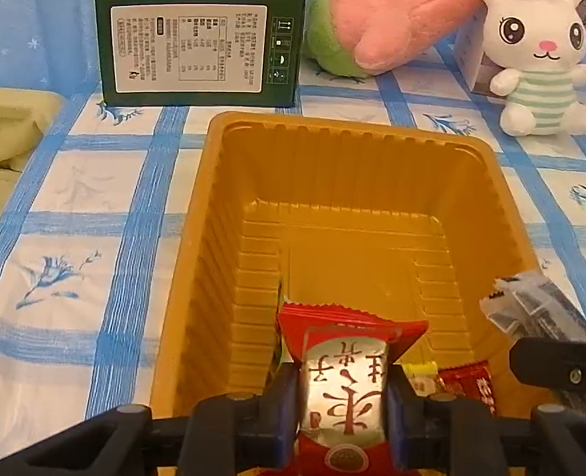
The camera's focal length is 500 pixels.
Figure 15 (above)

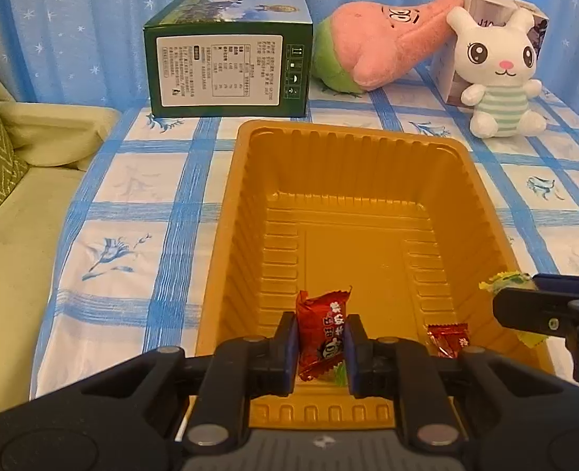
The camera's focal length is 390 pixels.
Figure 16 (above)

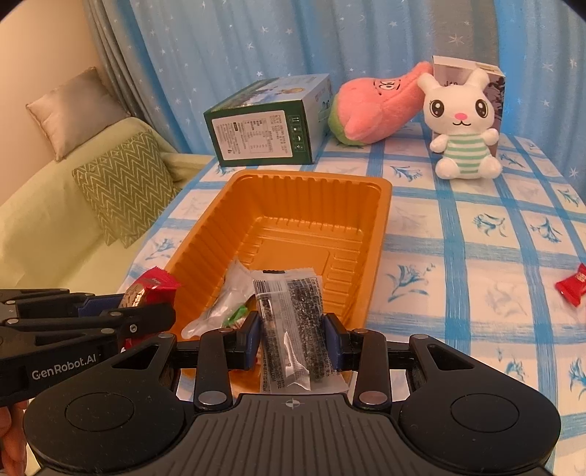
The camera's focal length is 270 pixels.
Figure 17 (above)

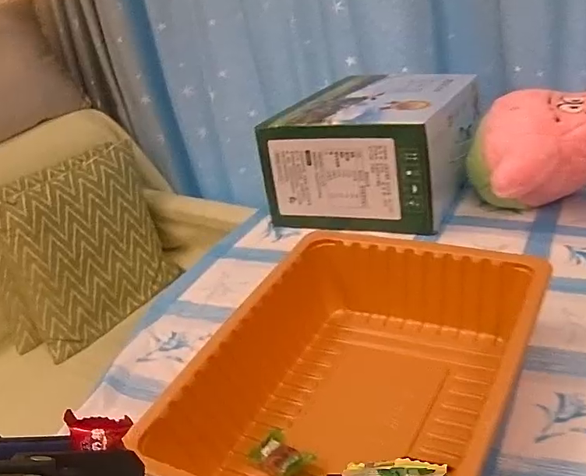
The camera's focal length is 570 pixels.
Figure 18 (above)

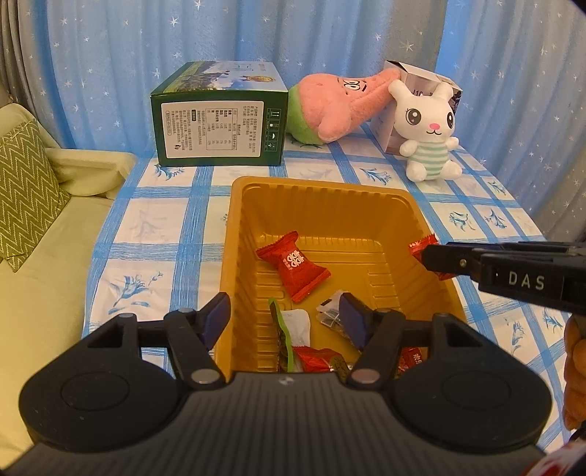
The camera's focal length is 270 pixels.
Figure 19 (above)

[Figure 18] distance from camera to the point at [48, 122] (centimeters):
139
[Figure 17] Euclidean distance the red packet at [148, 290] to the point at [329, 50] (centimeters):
78
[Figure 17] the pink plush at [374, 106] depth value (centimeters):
42
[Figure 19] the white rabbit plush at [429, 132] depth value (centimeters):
40
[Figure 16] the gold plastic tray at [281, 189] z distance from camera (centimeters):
38
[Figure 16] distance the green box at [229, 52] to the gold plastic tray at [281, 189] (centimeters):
19
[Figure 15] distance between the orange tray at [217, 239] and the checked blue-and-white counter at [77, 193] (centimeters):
16
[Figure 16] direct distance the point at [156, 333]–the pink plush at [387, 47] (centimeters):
45
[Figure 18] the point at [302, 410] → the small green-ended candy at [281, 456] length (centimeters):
6
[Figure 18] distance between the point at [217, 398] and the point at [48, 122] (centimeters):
122
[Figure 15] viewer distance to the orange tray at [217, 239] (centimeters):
31
